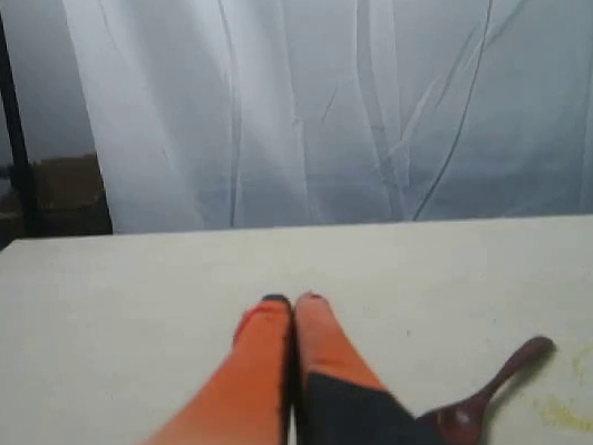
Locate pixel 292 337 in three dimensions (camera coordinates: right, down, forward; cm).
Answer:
(-0.1, 2.0, 10.0)

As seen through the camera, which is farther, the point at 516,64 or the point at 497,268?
the point at 516,64

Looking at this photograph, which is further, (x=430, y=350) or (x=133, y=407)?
(x=430, y=350)

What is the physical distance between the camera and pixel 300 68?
754mm

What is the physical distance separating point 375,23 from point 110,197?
0.47 meters

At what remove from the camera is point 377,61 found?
74.6 cm

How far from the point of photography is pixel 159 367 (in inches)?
18.78

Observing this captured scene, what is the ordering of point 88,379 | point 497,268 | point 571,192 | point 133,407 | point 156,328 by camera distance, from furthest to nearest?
point 571,192
point 497,268
point 156,328
point 88,379
point 133,407

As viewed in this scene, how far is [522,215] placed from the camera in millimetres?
830

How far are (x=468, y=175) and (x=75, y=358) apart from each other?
58.0 centimetres

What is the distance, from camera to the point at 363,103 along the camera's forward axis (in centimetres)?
77.4

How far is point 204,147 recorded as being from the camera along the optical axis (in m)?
0.81

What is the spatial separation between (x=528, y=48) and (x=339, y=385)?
75.1cm

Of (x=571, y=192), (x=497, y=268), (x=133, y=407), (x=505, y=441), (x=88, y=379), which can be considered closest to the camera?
(x=505, y=441)

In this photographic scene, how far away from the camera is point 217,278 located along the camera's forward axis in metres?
0.61

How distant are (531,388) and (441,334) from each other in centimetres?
8.6

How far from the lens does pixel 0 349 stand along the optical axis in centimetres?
51.8

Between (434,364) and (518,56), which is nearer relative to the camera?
(434,364)

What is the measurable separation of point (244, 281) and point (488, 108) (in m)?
0.43

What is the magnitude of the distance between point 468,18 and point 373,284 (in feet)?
1.27

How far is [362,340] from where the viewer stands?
0.49 meters

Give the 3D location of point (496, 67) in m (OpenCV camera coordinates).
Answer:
(0.270, -0.209, 0.737)

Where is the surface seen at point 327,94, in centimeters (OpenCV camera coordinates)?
(4.4, -18.2, 77.0)
